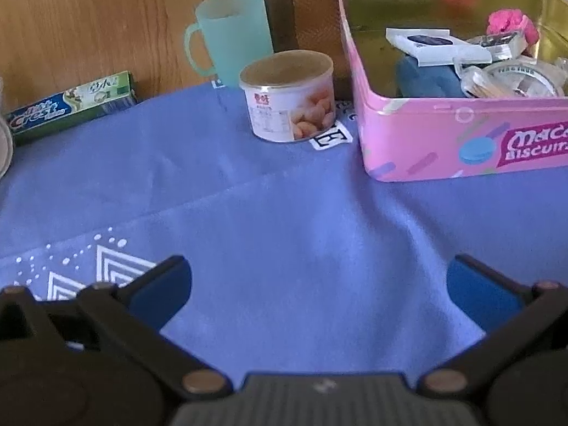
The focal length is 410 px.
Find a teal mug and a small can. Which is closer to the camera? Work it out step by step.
Teal mug: pixel (230, 34), depth ≈ 41.2 cm
Small can: pixel (287, 102), depth ≈ 31.7 cm
Comparison: 31.7 < 41.2
Closer to the camera: small can
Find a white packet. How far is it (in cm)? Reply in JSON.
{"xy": [436, 43], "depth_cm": 35.8}
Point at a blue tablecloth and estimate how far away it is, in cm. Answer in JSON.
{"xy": [293, 226], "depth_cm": 25.9}
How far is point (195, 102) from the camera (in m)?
0.422
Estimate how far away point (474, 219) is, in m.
0.248
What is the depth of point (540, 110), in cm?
24.2
